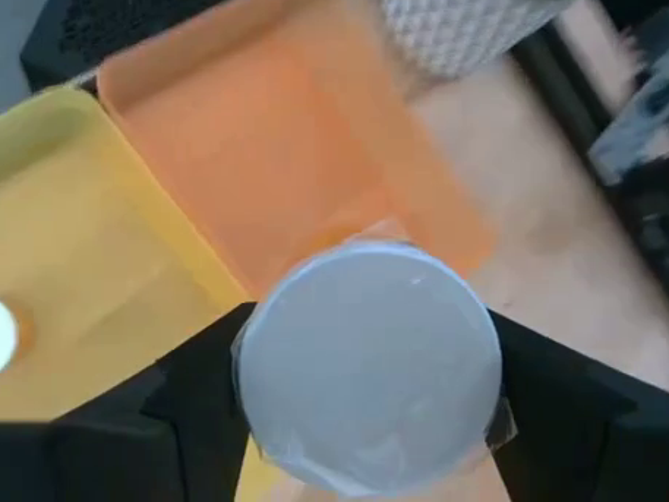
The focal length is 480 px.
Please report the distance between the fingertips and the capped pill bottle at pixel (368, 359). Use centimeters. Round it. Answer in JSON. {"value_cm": 3}
